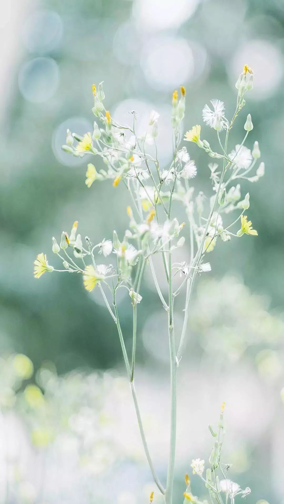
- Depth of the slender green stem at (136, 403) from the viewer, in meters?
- 0.241 meters
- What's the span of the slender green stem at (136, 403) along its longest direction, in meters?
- 0.092 meters
